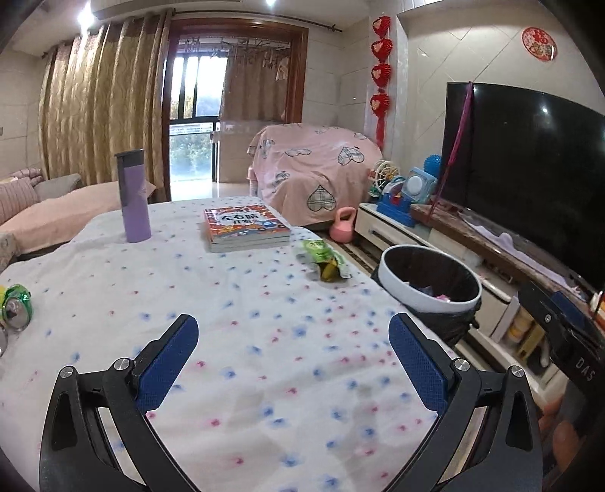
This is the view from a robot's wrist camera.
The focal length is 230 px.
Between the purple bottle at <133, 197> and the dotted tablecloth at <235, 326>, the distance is 34.0 centimetres.
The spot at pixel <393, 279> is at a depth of 32.9 centimetres.
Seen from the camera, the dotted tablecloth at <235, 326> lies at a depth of 26.1 centimetres.
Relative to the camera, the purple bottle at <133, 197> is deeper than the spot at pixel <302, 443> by 24.5 centimetres.
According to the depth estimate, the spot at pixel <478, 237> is 76.9 centimetres from the camera.
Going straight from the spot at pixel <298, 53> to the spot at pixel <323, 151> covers 136.0 centimetres.
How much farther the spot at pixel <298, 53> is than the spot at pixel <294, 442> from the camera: 172.3 centimetres.
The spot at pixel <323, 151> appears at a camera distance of 168.7 centimetres.
